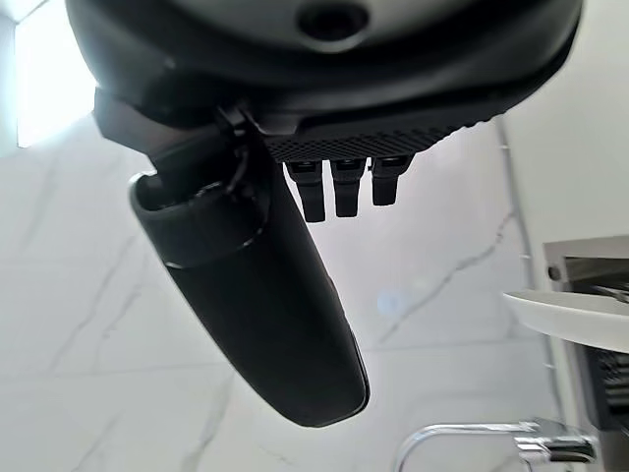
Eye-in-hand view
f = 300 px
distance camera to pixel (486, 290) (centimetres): 54.6
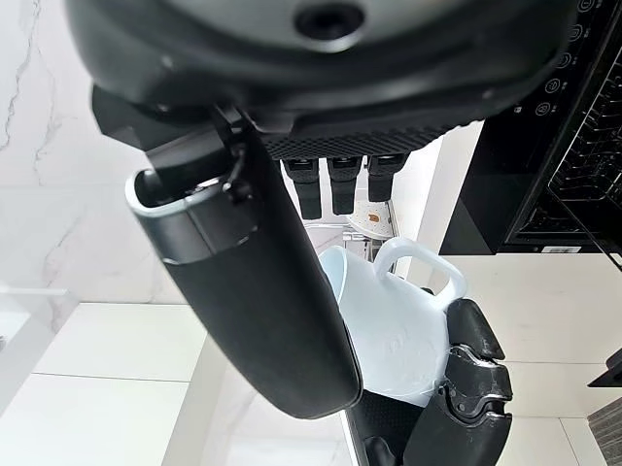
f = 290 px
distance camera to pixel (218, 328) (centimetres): 7.0
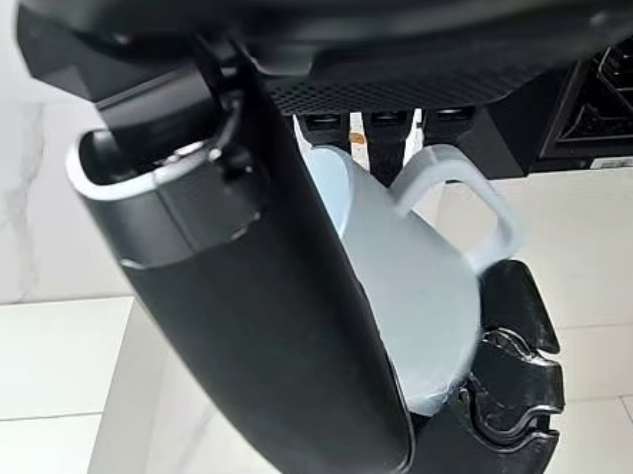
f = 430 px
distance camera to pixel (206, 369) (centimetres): 7.0
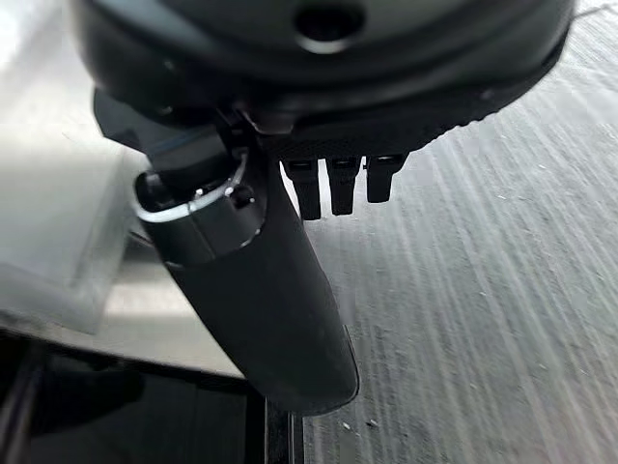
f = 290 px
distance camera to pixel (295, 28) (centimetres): 3.6
